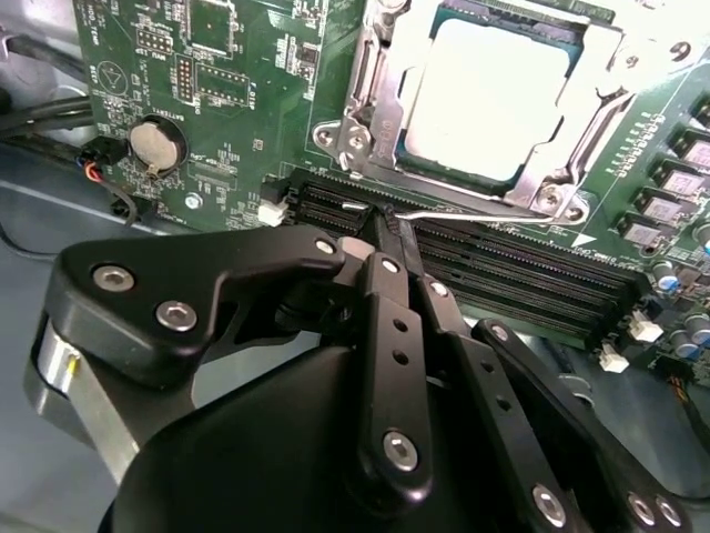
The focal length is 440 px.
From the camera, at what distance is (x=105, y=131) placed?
18.3 centimetres

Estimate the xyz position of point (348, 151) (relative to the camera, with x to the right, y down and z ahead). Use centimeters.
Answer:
(-0.2, -4.0, 15.9)

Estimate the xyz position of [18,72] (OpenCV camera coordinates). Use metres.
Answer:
(-0.150, -0.085, 0.194)

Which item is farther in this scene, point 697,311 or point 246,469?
point 697,311

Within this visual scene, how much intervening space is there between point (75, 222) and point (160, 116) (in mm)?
67

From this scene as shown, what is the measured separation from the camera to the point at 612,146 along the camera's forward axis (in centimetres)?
14.3

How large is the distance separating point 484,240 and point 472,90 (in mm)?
60

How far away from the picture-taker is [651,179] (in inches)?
5.76

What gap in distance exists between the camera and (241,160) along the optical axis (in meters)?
0.18

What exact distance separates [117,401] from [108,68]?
0.487 ft

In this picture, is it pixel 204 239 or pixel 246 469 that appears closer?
pixel 246 469

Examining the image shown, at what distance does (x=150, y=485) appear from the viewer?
0.05 meters

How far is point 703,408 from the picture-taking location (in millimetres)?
189

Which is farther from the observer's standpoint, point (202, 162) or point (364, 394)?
point (202, 162)

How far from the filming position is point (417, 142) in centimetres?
14.8

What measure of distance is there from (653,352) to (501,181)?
0.367ft

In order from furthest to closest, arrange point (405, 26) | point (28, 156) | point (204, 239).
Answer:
1. point (28, 156)
2. point (405, 26)
3. point (204, 239)

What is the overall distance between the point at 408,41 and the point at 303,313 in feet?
0.28

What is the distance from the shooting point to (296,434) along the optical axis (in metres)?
0.07

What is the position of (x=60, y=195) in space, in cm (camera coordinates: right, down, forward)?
(-13.8, -3.2, 20.5)

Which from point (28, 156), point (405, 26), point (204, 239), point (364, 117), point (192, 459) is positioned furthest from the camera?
point (28, 156)

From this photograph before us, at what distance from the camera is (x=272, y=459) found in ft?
0.21

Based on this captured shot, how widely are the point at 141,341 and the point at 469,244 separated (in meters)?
0.14
